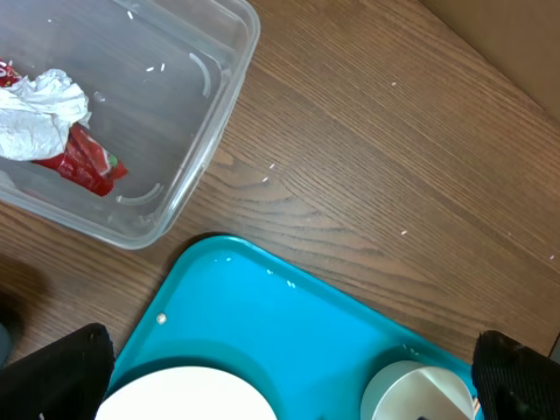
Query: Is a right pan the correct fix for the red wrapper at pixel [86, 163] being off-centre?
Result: No
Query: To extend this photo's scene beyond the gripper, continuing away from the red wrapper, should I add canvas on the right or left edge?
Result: Right
